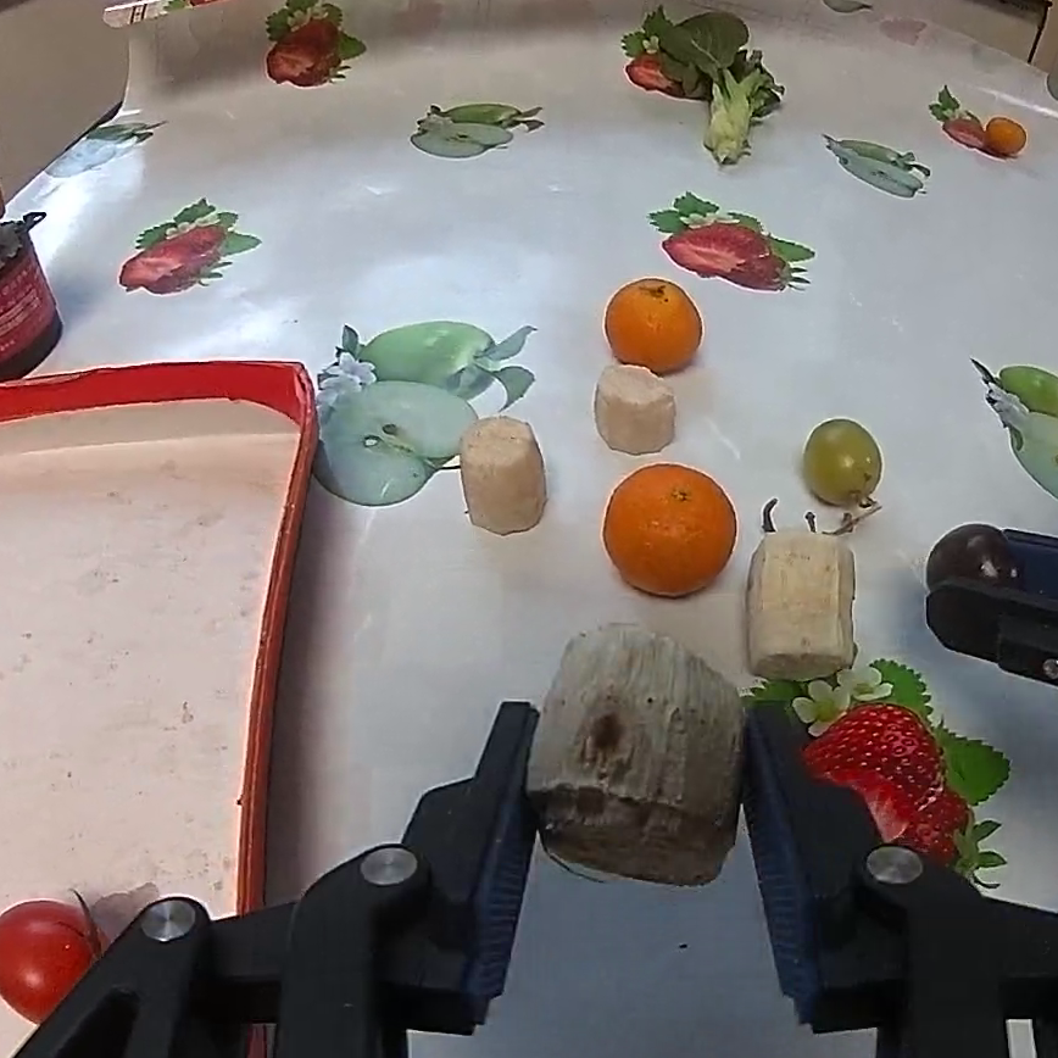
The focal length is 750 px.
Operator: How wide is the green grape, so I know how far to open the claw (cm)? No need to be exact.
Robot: 3 cm
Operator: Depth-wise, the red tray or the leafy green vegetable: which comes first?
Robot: The red tray
